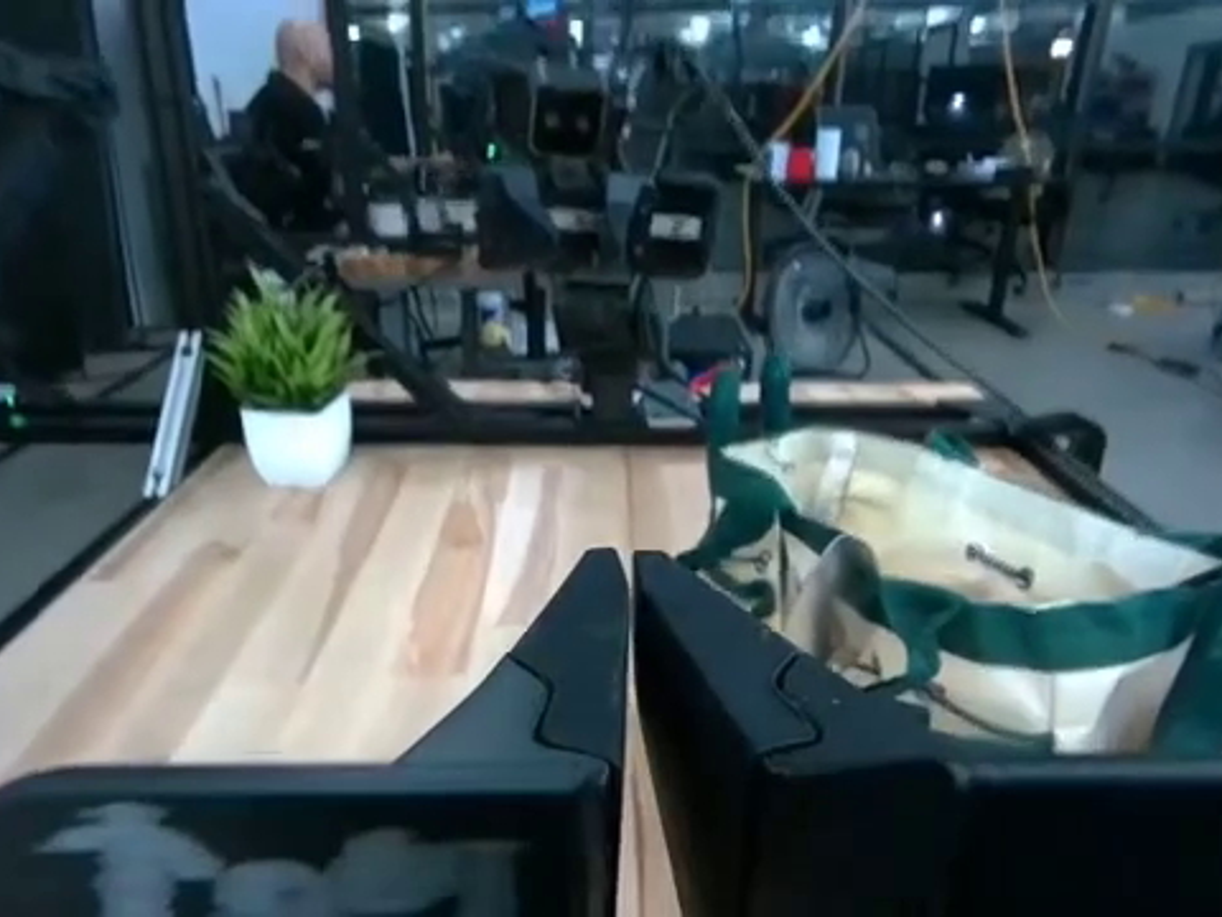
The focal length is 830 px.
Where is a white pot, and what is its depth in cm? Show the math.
Pixel: (299, 444)
Edges: (249, 453), (349, 438)
Apparent size = sqrt((349 - 249)^2 + (453 - 438)^2) = 101 px
Actual size ≈ 7.9 cm
Distance from the camera = focal length * actual size / apparent size = 830 * 7.9 / 101 = 64.9 cm
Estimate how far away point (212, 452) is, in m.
0.741
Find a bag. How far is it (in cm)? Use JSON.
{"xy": [1080, 635], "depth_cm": 23.9}
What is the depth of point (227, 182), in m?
0.684
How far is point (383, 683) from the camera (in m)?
0.446
